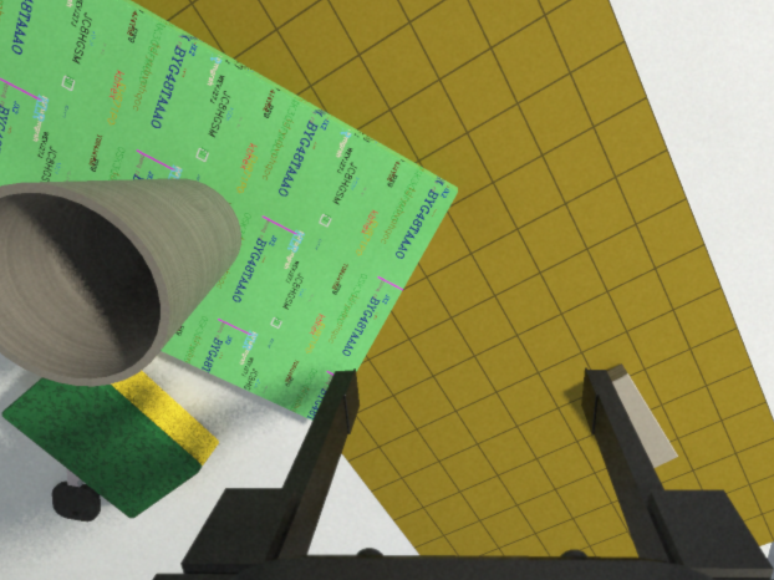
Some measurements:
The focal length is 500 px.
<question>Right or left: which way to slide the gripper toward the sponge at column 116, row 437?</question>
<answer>Confirmed: left.</answer>
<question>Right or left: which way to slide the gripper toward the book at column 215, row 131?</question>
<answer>Confirmed: left.</answer>
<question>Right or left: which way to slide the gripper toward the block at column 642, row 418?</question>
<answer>Confirmed: right.</answer>
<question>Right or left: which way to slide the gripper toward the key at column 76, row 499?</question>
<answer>Confirmed: left.</answer>
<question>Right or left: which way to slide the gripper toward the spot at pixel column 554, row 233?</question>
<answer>Confirmed: right.</answer>
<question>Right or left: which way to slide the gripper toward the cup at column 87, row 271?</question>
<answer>Confirmed: left.</answer>
